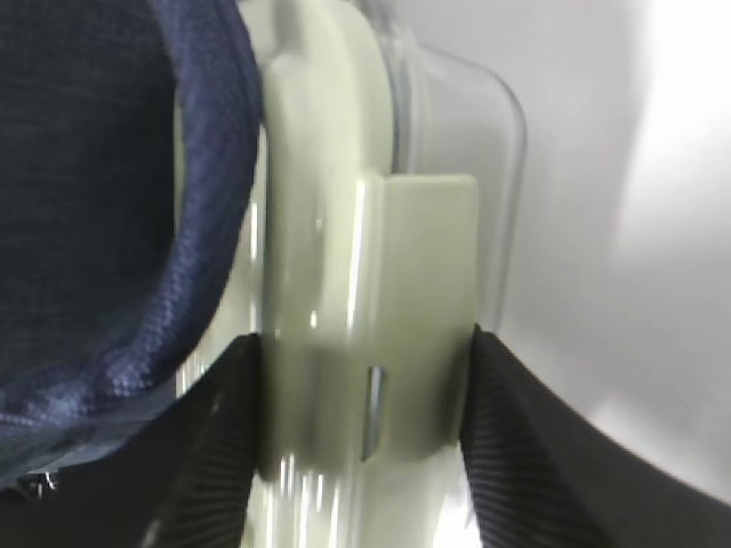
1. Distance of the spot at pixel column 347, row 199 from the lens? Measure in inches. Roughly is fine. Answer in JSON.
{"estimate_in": 3}
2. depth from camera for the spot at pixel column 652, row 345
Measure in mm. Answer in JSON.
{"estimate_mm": 113}
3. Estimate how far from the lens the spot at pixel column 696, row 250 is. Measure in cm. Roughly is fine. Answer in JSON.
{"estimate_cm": 10}
